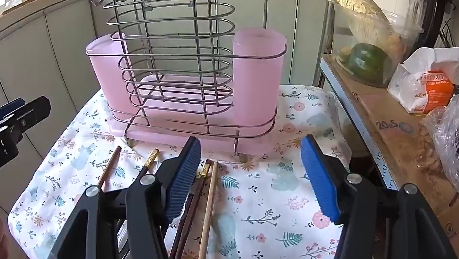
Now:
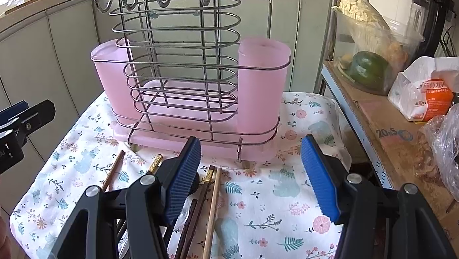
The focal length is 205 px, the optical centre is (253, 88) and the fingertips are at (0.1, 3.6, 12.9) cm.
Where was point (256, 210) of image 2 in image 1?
[254, 205]
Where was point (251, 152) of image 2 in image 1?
[249, 145]
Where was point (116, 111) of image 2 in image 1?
[112, 106]
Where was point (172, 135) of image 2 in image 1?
[168, 129]
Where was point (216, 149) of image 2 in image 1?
[212, 143]
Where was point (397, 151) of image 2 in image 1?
[398, 143]
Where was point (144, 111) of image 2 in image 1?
[140, 105]
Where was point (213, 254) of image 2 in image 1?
[210, 250]
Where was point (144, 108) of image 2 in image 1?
[140, 103]
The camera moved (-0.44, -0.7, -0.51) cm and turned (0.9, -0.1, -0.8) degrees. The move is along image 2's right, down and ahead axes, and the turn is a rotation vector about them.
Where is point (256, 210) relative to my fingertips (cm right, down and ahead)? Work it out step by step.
Same point in image 1: (254, 205)
Lens distortion: too large to triangulate
Depth by eye ~ 22.1 cm
Right of the camera ~ 0.4 cm
Down from the camera ~ 15.1 cm
From the fingertips = (right, down, depth) - fingertips = (0.4, 15.1, 22.1) - (0.1, 3.6, 12.9) = (0.3, 11.5, 9.2) cm
Is that point where the fingertips would close? no
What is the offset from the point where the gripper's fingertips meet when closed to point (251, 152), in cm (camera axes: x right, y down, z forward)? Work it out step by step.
Same point in image 1: (249, 145)
Lens distortion: small
With the camera's turn undone = (249, 145) rotated by (-0.9, 0.1, 0.8) degrees = (249, 148)
Parallax in y = 148 - 152 = -4 px, too small to triangulate
Depth by eye ~ 26.7 cm
Right of the camera ~ -0.2 cm
Down from the camera ~ 8.6 cm
From the fingertips = (right, down, depth) - fingertips = (-0.2, 8.6, 26.7) - (0.1, 3.6, 12.9) = (-0.3, 5.0, 13.8) cm
Is that point where the fingertips would close? no
